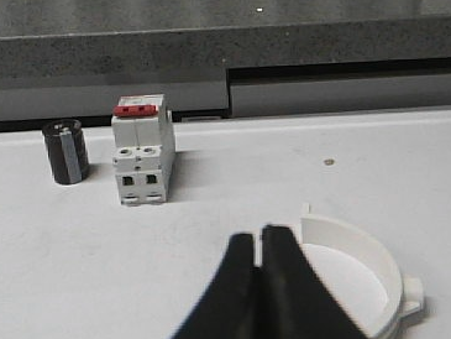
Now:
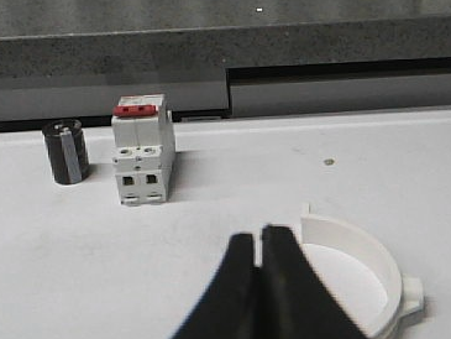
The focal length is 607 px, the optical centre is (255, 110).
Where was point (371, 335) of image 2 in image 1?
[371, 336]
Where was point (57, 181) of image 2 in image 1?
[57, 181]
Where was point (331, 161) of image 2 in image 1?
[331, 161]
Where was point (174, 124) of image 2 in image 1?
[174, 124]
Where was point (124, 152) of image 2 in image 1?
[123, 152]
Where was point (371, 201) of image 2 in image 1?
[371, 201]
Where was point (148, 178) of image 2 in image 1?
[148, 178]
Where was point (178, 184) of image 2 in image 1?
[178, 185]
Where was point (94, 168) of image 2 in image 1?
[94, 168]
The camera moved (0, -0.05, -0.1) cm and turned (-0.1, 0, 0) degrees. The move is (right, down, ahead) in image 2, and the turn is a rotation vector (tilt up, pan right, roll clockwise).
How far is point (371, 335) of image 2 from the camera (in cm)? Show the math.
In image 1: (371, 336)
Lens distortion: small
With the camera's turn undone = (371, 336) rotated by (0.1, 0, 0) degrees = (371, 335)
Parallax in x = 371 - 371 = 0 px, too small to triangulate
Depth by eye ≈ 31.5 cm
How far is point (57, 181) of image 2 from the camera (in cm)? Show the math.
In image 1: (57, 181)
Lens distortion: small
With the camera's turn undone = (57, 181) rotated by (0.1, 0, 0) degrees = (57, 180)
Parallax in y = 180 - 181 = -1 px, too small to triangulate
Depth by eye ≈ 49.6 cm
